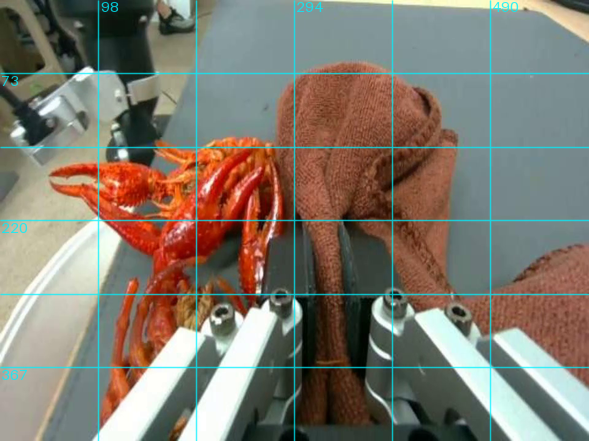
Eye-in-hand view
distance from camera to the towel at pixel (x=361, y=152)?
About 14.3 centimeters
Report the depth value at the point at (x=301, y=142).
About 14.8 centimeters
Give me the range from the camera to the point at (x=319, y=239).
About 12.4 centimeters
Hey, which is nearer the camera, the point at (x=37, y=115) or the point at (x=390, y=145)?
The point at (x=390, y=145)
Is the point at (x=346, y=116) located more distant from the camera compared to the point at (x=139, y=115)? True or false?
False
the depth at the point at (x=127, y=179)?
About 18.3 centimeters
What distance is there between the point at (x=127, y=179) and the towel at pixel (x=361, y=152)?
About 14.1 centimeters
